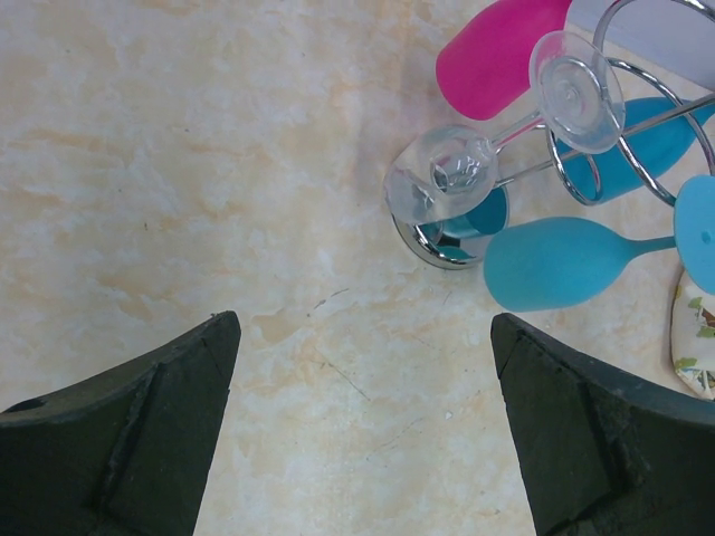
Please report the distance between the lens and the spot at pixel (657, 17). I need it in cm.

About 62.7 centimetres from the camera.

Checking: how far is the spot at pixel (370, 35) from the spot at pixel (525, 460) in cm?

Around 46.3 centimetres.

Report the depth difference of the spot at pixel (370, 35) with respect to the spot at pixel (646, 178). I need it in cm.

The spot at pixel (370, 35) is 21.9 centimetres farther back.

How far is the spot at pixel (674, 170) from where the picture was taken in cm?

It's 67.1 centimetres away.

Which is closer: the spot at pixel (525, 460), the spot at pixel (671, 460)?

That would be the spot at pixel (671, 460).

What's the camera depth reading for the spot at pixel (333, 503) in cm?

Around 38.1 centimetres.

